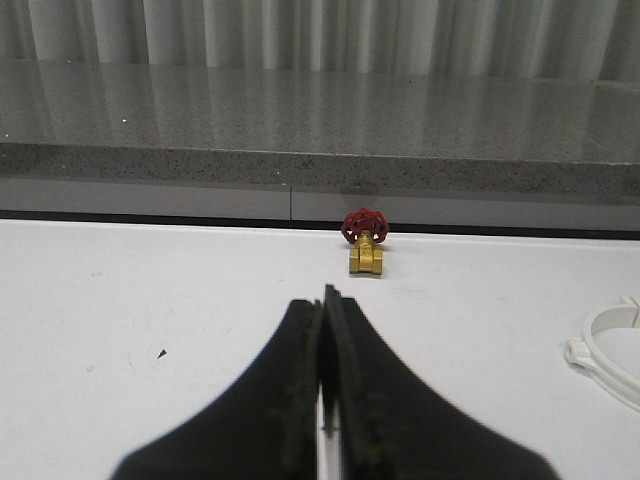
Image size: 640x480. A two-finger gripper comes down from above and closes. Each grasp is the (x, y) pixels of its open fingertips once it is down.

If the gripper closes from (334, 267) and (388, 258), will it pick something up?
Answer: Yes

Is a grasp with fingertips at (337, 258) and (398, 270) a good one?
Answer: Yes

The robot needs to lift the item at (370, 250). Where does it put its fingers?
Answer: [[342, 245], [388, 249]]

